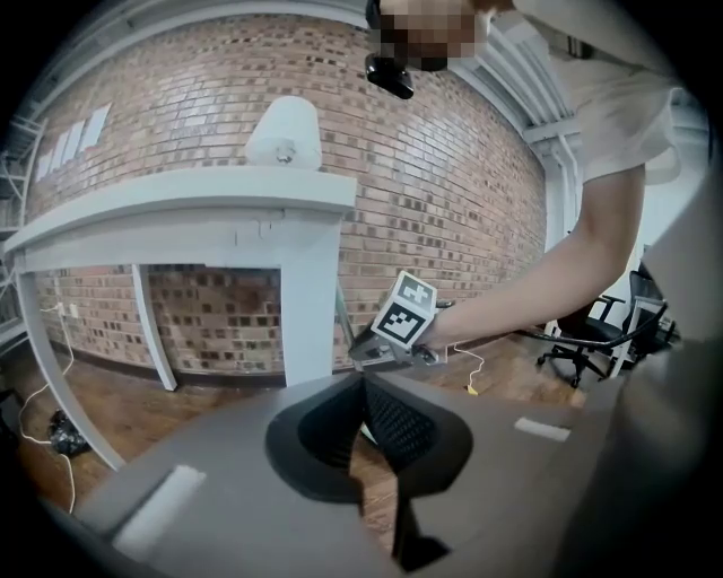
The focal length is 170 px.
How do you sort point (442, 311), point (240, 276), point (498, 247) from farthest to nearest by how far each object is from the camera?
point (498, 247) → point (240, 276) → point (442, 311)

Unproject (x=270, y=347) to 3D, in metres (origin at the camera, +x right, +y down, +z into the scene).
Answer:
(-0.423, 0.279, 0.730)

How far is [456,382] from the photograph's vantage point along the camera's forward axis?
906 mm

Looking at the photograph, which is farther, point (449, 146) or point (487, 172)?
point (487, 172)

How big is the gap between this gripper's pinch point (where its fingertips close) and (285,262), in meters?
0.110

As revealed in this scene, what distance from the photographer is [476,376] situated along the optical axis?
94.2cm

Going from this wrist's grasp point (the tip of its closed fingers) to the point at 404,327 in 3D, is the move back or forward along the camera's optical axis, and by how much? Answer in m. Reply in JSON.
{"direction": "forward", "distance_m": 0.106}

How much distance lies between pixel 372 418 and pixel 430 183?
3.515 feet

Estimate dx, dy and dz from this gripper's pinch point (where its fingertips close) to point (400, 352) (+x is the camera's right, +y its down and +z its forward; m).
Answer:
(0.057, 0.051, 0.151)

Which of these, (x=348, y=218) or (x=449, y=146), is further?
(x=449, y=146)

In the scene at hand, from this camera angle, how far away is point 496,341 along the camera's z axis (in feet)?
4.689

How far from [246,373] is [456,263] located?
1.366m

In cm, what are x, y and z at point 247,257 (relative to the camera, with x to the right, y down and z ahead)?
(-9.5, -2.6, 12.8)

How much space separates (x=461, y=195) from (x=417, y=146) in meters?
0.421

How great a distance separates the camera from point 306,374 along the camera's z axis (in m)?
0.185

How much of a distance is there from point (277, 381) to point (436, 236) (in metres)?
1.175

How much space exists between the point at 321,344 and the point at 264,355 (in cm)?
73.3

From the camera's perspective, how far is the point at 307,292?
6.25 inches

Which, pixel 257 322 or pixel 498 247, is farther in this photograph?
pixel 498 247

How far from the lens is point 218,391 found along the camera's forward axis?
636 millimetres

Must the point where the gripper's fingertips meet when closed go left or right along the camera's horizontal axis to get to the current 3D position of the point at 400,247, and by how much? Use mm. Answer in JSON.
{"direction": "right", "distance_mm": 199}

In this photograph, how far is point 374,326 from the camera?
230mm

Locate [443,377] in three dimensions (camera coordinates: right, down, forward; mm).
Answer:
(529, 569, 951)

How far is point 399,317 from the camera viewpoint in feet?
0.697

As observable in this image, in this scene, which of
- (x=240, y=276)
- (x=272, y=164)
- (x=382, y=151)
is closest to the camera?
(x=272, y=164)

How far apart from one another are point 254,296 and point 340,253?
0.419m

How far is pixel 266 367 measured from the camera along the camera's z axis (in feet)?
2.428
